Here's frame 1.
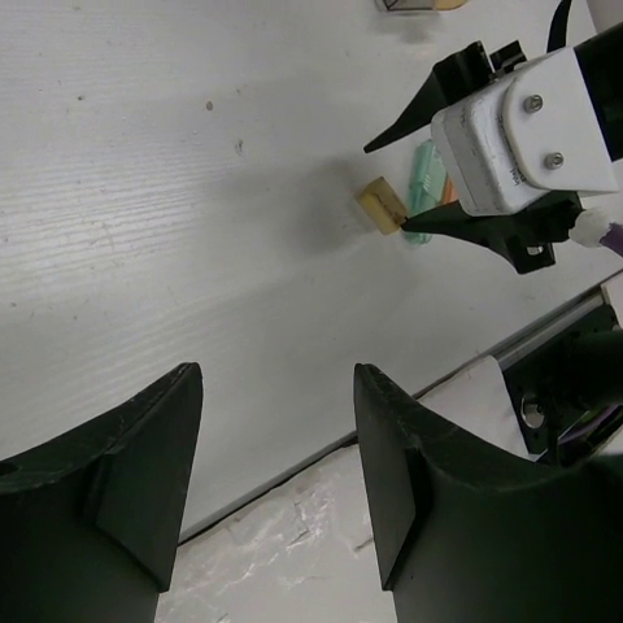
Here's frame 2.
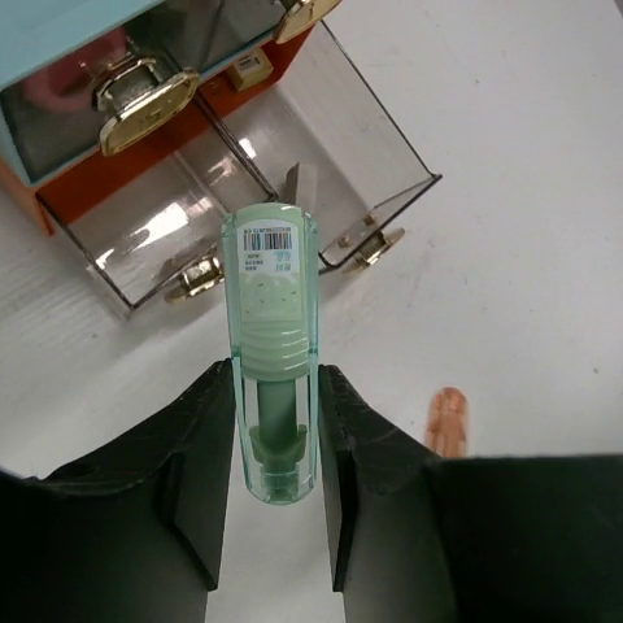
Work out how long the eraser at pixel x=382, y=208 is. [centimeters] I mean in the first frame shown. 3.6 cm.
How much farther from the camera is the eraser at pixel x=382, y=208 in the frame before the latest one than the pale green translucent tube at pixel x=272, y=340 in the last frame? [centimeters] 20.0 cm.
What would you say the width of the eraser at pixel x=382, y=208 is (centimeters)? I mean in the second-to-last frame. 2.4 cm.
